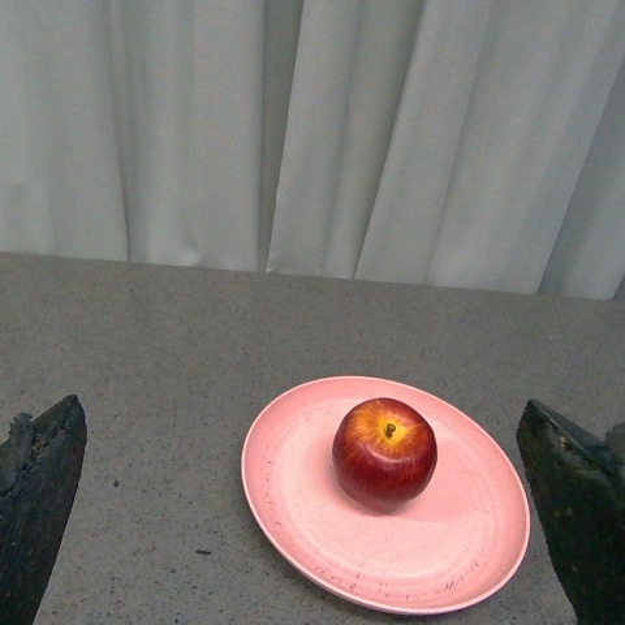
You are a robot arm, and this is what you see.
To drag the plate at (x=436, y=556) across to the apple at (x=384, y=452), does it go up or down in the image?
Up
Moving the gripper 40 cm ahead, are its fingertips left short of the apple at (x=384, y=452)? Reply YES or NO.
NO
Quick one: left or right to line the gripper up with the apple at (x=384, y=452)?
Right
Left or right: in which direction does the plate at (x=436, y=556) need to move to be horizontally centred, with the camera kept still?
Left
